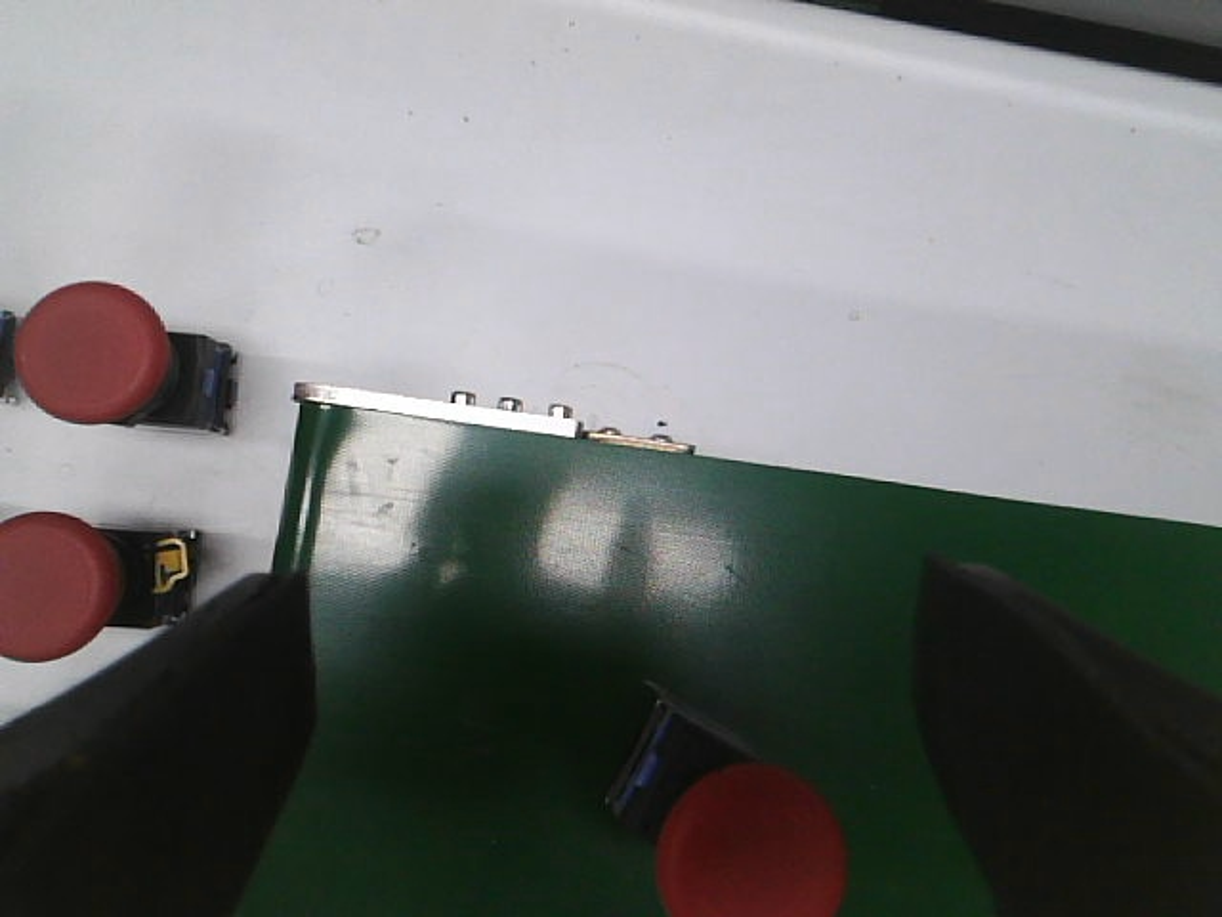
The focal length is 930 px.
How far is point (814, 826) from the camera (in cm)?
18.7
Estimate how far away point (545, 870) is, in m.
0.248
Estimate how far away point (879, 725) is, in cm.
26.3
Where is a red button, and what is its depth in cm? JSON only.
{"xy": [62, 572], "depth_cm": 23.8}
